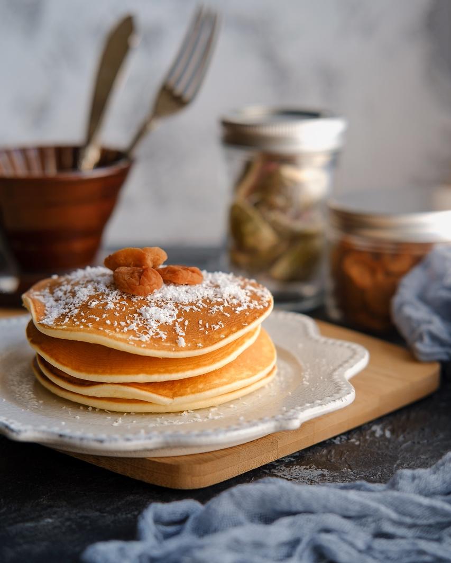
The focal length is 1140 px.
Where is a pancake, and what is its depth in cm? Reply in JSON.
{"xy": [149, 314], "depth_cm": 54.9}
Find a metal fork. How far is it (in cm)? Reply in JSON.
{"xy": [183, 71], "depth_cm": 74.7}
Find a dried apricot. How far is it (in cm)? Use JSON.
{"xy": [136, 257], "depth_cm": 58.0}
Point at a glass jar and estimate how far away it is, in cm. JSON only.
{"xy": [281, 197], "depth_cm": 71.9}
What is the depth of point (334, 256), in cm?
71.3
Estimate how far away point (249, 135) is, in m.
0.720
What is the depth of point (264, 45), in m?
0.884
